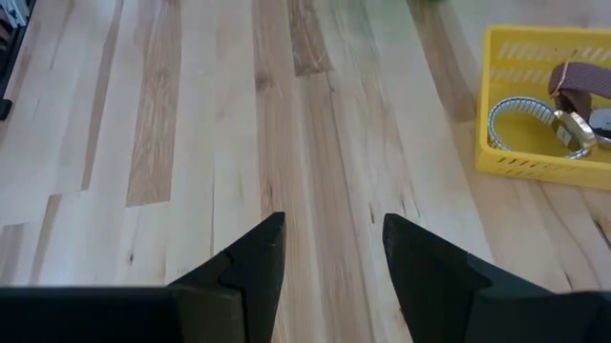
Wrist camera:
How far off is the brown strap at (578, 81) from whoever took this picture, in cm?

Approx. 21.6 centimeters.

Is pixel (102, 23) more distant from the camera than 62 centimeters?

No.

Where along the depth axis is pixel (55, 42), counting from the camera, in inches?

Approx. 15.9 inches.

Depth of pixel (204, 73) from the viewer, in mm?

Approx. 343 millimeters.

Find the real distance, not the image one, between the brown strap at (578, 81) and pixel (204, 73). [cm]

Approx. 33.1 centimeters.

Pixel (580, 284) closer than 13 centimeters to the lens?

No.

